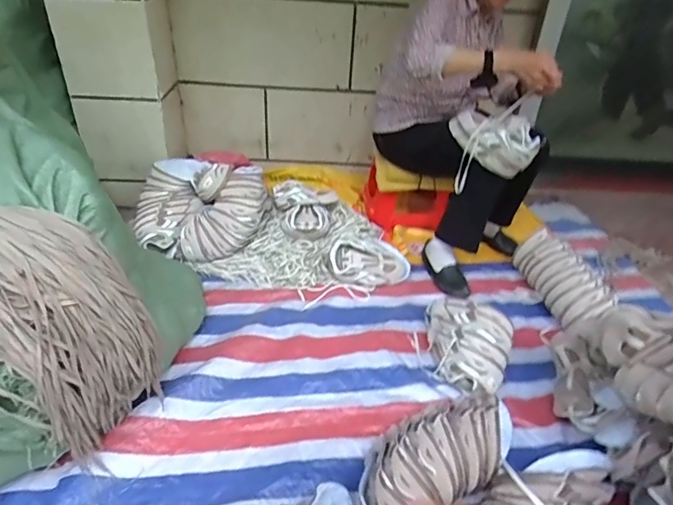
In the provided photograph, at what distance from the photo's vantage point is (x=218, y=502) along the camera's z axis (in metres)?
0.902

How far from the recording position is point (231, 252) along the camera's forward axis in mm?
1480

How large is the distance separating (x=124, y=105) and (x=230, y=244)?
0.571m

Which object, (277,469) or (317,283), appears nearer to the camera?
(277,469)

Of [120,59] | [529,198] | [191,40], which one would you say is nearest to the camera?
[120,59]

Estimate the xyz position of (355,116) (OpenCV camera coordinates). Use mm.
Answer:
(70, -513, 1729)

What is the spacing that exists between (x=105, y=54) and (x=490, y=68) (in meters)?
1.124

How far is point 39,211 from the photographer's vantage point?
2.539 feet

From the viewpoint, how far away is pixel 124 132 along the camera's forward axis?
5.025ft

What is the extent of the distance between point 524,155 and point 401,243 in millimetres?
495

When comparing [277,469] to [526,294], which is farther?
[526,294]

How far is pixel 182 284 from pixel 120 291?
0.388 meters

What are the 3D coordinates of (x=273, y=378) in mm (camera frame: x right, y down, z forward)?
(-158, 316, 1152)

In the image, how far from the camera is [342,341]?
50.70 inches

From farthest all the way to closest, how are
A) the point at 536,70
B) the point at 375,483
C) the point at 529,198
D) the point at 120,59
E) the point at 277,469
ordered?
the point at 529,198 → the point at 120,59 → the point at 536,70 → the point at 277,469 → the point at 375,483

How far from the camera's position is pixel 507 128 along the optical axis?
3.947 feet

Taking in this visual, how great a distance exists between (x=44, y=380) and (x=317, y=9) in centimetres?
131.7

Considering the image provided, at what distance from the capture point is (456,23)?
48.88 inches

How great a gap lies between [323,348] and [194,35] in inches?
44.36

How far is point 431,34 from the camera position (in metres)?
1.166

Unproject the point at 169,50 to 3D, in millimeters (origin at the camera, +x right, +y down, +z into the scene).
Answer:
(-568, -687, 1562)

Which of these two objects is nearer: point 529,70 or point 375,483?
point 375,483

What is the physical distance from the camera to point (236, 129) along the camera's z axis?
176.3cm
